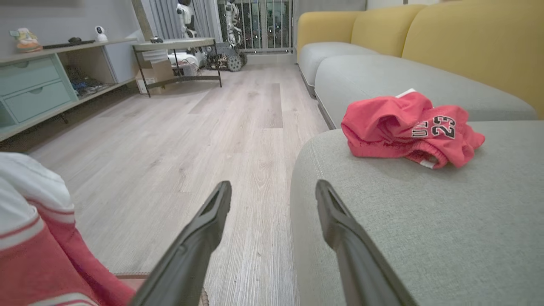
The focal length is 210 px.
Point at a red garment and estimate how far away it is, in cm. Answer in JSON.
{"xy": [395, 128], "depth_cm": 32.1}
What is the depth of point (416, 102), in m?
0.330
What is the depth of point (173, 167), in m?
1.047
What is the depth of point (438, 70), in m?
0.990
